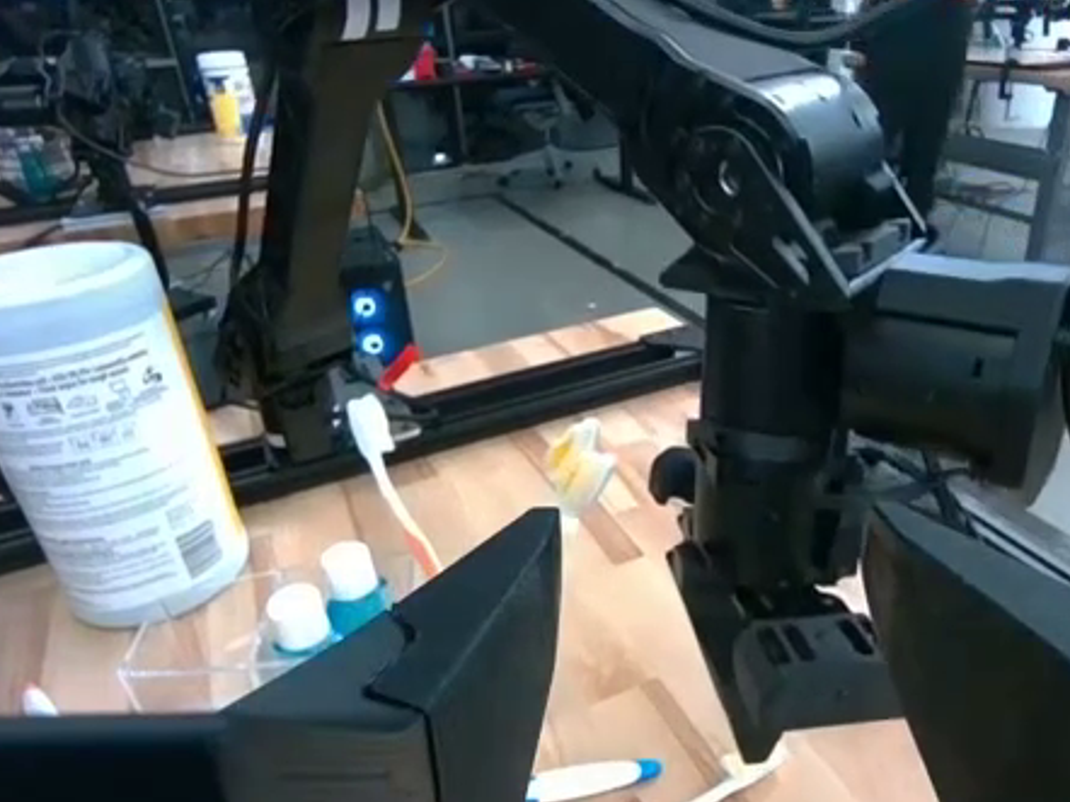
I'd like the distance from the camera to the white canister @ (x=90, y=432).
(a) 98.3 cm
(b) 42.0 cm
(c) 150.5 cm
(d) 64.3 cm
(b) 42.0 cm
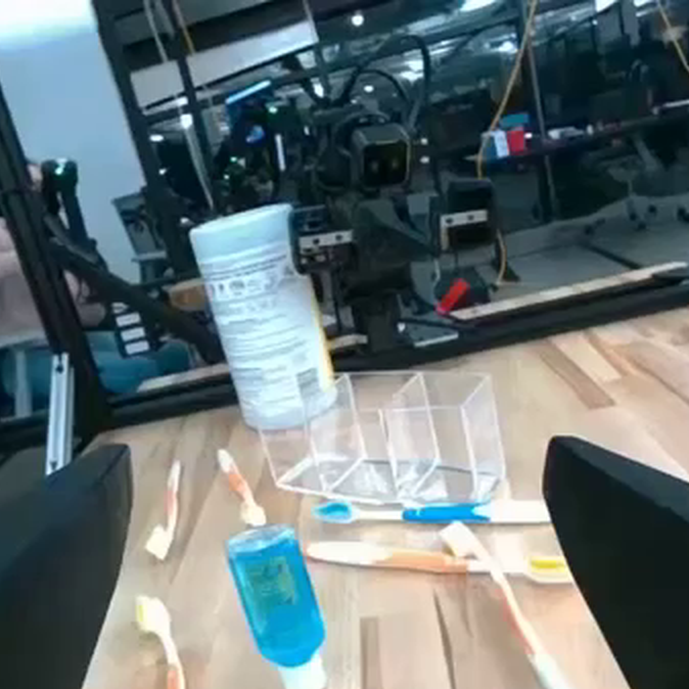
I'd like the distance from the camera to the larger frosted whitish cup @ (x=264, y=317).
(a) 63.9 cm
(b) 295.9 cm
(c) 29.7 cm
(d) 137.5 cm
(a) 63.9 cm
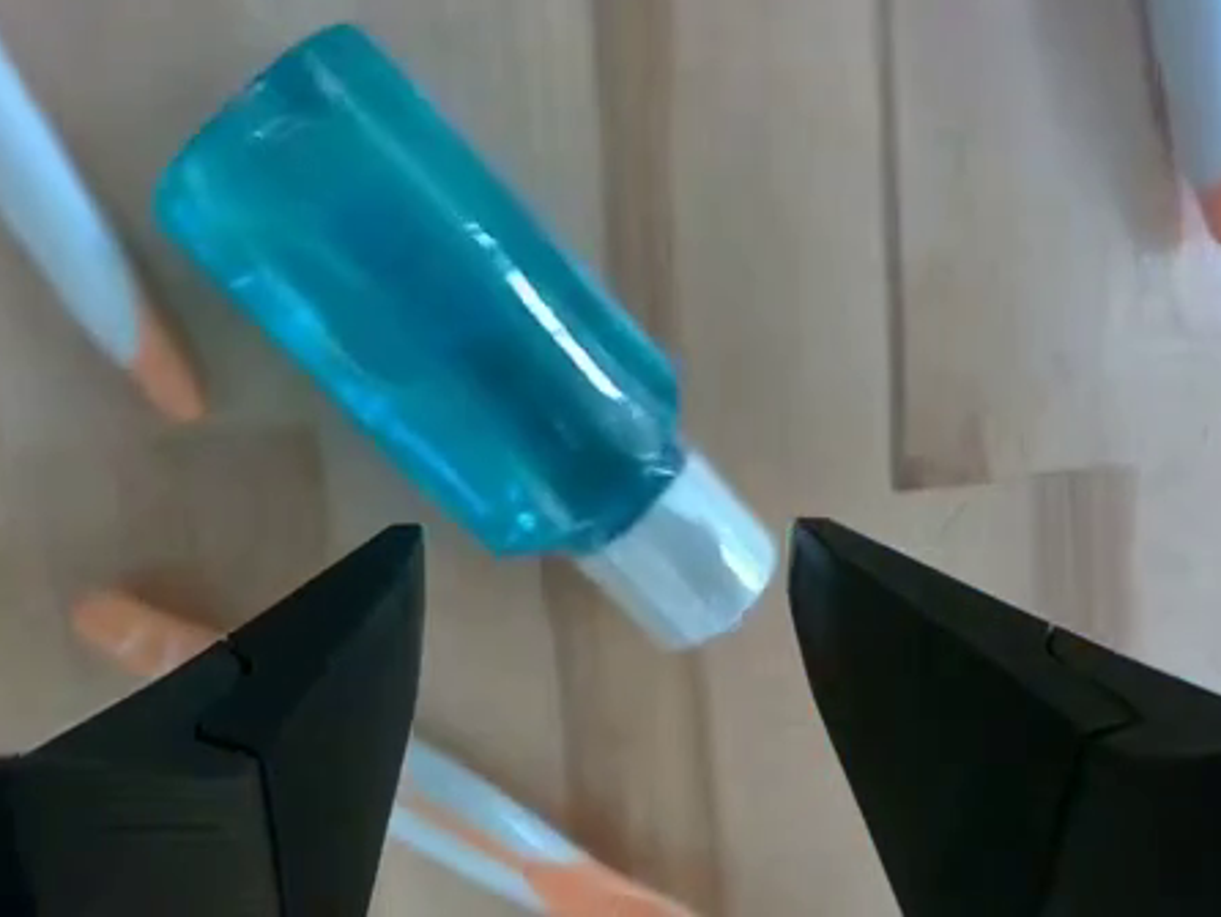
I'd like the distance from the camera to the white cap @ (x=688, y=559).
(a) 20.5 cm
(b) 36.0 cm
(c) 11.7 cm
(c) 11.7 cm
